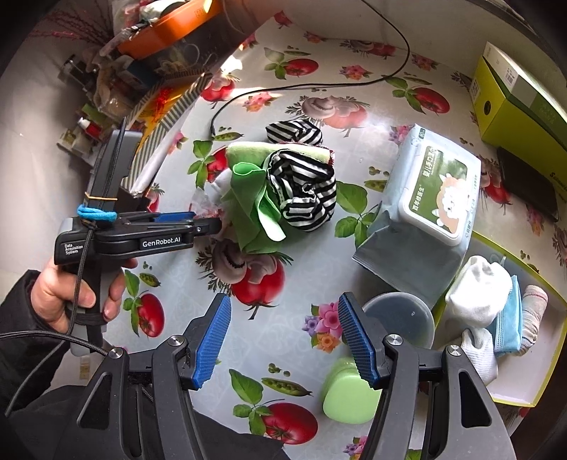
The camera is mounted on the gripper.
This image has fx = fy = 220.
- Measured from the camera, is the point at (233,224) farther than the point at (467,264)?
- yep
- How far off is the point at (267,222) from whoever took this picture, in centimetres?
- approximately 20.9 cm
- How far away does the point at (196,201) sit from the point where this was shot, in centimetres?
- approximately 28.7 cm
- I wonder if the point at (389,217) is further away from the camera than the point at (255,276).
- nope
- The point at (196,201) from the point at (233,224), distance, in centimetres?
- approximately 7.8 cm
